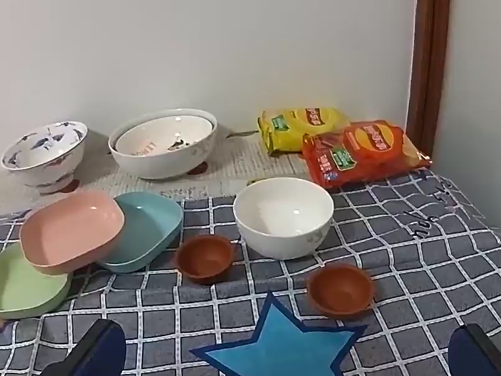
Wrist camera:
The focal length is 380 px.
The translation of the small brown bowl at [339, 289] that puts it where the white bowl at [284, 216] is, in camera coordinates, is 6 centimeters to the left, 8 centimeters up and 9 centimeters forward.
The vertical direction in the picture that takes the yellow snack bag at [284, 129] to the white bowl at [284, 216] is down.
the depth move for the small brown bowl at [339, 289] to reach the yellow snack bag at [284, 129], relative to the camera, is farther
